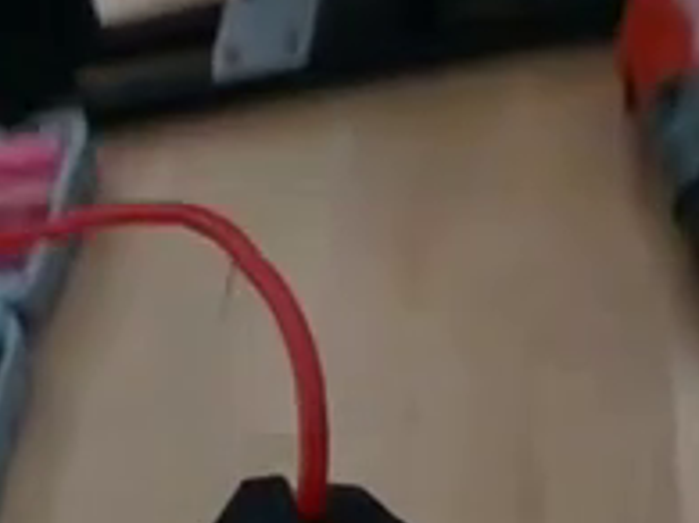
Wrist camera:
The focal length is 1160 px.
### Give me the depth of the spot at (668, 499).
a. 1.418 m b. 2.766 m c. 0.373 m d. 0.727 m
c

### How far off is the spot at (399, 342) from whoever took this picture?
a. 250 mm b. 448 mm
b

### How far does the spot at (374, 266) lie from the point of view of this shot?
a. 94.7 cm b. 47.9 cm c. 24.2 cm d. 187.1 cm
b

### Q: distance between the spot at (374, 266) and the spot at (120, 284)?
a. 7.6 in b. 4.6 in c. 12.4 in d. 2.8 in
b

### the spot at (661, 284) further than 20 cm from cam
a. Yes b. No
a

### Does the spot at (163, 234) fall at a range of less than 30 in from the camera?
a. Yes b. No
a

